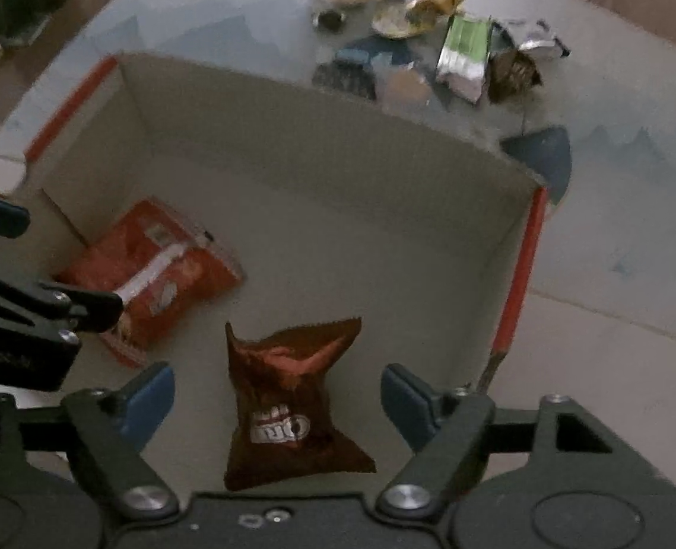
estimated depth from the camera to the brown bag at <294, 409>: 8.4 in
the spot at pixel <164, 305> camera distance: 10.1 in
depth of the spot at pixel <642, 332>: 11.6 in
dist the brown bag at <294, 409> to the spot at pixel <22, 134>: 15.4 in
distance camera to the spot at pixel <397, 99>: 13.9 in
